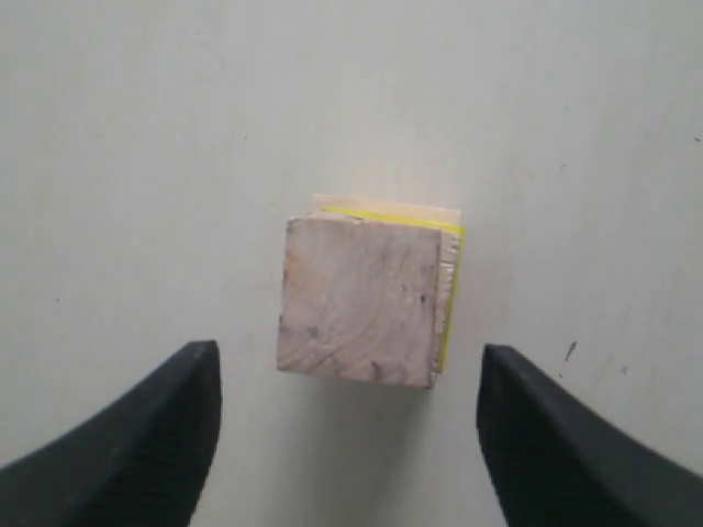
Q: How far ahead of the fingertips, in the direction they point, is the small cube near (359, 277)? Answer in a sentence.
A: The approach depth from the fingertips to the small cube near (359, 277) is about 0.022 m.
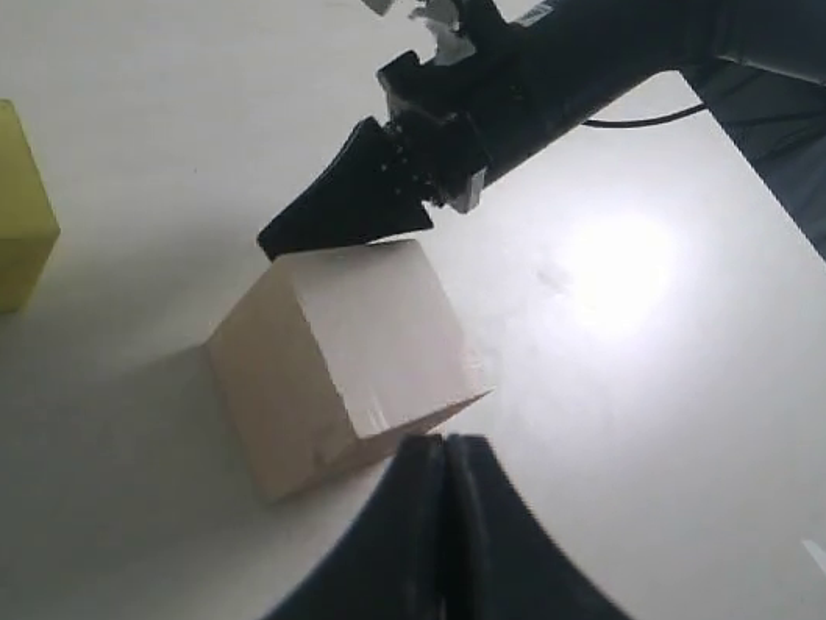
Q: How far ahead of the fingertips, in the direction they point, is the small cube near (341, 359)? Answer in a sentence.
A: The approach depth from the fingertips to the small cube near (341, 359) is about 0.164 m.
